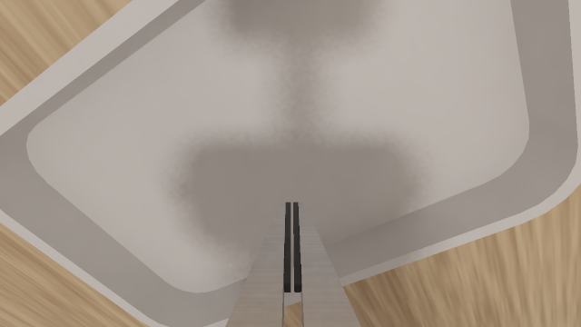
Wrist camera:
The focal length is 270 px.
the surface at (456, 263) → the tray at (289, 116) length	0.156 m.
the surface at (516, 141) → the surface at (502, 153) length	0.008 m.
the surface at (74, 193) → the surface at (445, 85) length	0.204 m.
the surface at (429, 270) → the surface at (295, 48) length	0.172 m.
viewer distance to the tray at (289, 116)	0.132 m.
which farther the surface at (429, 270) vs the surface at (74, 193)	The surface at (429, 270).
